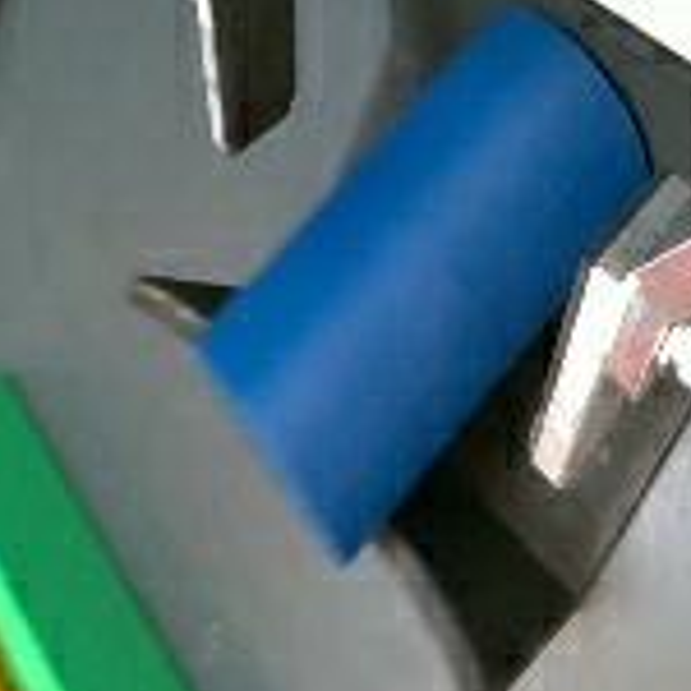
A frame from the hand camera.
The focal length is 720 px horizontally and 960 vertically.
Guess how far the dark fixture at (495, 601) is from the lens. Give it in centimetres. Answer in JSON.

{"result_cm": 17.1}

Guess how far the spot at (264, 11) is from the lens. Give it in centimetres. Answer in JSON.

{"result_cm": 16.7}

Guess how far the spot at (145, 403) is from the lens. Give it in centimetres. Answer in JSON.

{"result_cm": 29.8}

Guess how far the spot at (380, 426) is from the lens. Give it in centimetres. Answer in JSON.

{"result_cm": 15.1}

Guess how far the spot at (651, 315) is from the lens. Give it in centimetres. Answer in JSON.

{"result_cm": 11.1}

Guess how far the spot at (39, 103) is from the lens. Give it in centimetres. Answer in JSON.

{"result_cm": 33.5}

